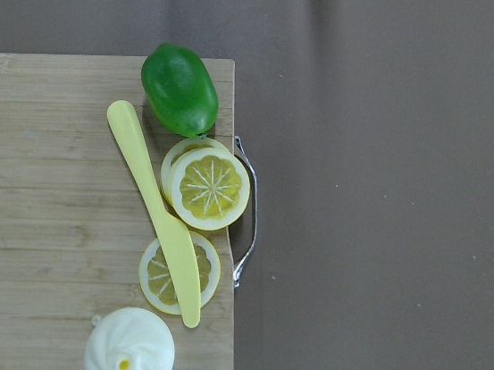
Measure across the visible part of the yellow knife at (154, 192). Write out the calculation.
Physical size ≈ 17.0 cm
Edge pixels: (120, 100), (200, 313)
Size in the image = √((200 − 120)² + (313 − 100)²) = 228 px
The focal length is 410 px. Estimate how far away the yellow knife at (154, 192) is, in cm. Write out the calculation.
Depth = focal length × physical size ÷ size in the image = 410 × 17.0 ÷ 228 = 30.6 cm
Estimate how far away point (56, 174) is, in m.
0.318
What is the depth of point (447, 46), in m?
0.360
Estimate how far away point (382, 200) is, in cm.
33.3
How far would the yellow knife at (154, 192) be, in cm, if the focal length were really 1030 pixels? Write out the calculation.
Depth = focal length × physical size ÷ size in the image = 1030 × 17.0 ÷ 228 = 76.8 cm
